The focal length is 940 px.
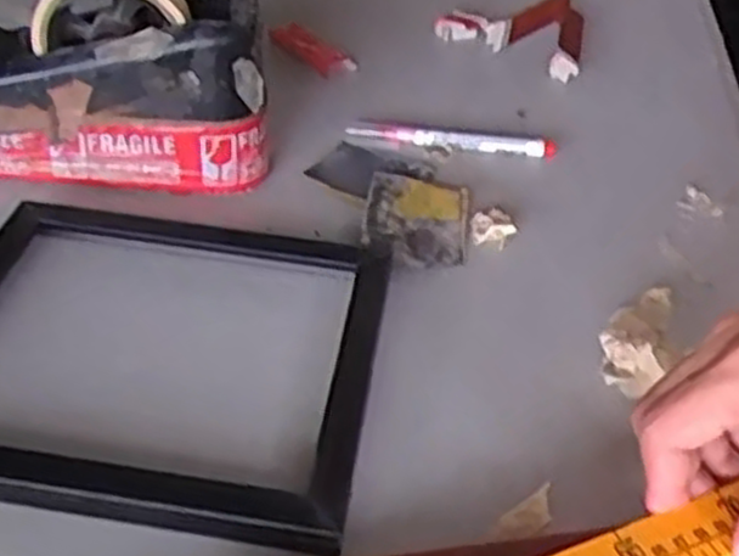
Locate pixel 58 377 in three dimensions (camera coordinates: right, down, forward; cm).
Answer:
(-15.0, 4.8, 45.1)

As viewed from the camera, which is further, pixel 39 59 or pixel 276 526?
pixel 39 59

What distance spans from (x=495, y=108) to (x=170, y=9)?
257mm

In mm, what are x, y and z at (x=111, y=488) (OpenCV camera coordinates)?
(-105, 85, 381)

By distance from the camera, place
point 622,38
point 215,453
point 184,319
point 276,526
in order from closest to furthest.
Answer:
point 276,526 → point 215,453 → point 184,319 → point 622,38

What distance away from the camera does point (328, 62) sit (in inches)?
27.89

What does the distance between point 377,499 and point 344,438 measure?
0.033 metres

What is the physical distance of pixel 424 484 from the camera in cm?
40.4

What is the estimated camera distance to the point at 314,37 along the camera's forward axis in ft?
2.416

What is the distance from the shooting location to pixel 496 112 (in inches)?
26.74

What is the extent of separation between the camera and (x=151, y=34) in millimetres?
514

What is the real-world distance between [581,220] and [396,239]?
4.75 inches

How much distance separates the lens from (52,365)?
1.488ft

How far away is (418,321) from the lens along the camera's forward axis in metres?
0.488

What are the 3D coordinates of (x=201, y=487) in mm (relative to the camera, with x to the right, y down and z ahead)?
(-69, 86, 385)

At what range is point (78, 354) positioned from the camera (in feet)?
1.527

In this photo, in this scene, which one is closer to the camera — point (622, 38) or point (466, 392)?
point (466, 392)

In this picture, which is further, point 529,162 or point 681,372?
point 529,162

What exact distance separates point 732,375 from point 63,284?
33.3 centimetres

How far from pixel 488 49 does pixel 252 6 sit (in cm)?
27.9

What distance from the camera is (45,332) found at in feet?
1.537

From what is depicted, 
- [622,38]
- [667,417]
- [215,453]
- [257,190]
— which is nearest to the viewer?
[667,417]

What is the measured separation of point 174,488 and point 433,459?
113mm
